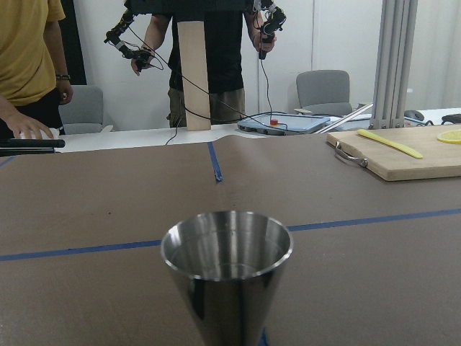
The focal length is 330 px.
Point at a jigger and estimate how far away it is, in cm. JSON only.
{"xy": [225, 257], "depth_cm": 14.7}
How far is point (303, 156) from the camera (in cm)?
59.6
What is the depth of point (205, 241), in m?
0.145
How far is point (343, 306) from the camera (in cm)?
25.0
